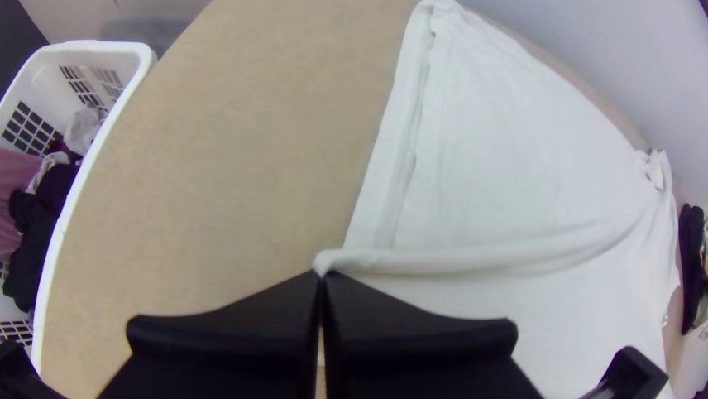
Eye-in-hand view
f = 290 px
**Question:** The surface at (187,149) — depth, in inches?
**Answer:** 8

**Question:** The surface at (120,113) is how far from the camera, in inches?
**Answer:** 8

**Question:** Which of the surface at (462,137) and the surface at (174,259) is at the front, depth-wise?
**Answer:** surface at (174,259)

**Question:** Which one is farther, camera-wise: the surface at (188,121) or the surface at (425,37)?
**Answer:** surface at (425,37)

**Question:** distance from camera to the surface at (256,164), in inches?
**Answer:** 8

